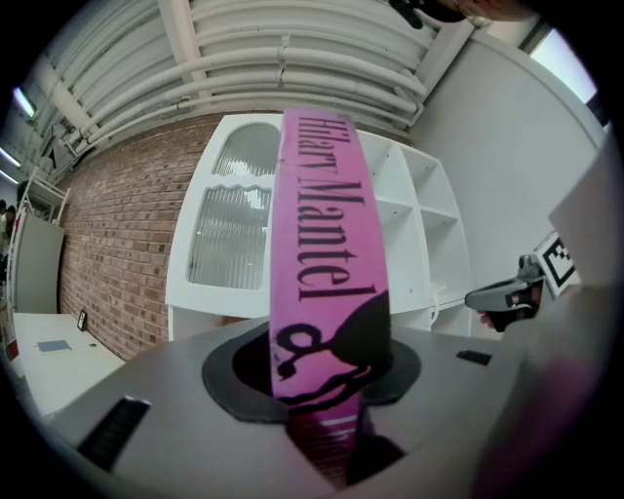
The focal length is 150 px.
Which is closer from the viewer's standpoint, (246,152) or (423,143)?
(246,152)

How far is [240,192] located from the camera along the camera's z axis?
13.18 inches

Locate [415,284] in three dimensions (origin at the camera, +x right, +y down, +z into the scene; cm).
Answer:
(32.8, 11.6, 40.1)

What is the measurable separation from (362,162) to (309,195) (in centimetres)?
4.3

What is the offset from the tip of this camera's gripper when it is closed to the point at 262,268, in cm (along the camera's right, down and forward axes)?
(-11.2, -0.9, 19.0)

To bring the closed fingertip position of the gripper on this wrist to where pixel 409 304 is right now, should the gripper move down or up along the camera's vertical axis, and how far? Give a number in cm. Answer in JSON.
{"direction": "down", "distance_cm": 11.2}

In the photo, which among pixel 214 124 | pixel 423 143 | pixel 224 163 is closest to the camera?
pixel 224 163

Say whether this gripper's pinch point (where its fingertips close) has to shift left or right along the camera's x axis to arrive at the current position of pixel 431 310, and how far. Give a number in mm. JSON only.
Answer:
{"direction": "right", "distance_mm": 350}

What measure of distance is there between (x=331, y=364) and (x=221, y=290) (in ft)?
0.99

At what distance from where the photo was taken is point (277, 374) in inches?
1.92

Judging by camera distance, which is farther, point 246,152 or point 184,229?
point 246,152

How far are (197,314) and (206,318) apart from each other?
0.209 feet

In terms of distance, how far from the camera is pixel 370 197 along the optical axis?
0.246 feet

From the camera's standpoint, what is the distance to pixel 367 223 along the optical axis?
71mm

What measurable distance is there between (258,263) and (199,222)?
18.6 cm

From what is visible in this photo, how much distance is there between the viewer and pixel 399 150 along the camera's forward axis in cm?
49.0

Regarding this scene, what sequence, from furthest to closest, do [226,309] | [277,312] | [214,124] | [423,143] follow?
[423,143]
[214,124]
[226,309]
[277,312]

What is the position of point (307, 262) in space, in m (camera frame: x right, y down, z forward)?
(-0.002, 0.007, 0.063)

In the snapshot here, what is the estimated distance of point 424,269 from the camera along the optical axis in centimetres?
37.9

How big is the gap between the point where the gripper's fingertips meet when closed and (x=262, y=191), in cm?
32.8

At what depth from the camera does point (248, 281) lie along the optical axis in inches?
11.50

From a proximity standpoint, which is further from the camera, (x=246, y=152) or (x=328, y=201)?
(x=246, y=152)

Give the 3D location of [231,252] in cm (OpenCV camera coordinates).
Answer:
(-17.8, 1.2, 30.2)

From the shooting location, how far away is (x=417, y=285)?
1.288ft

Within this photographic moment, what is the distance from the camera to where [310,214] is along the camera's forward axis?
69mm

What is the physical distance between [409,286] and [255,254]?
0.47m

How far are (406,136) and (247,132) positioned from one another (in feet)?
4.67
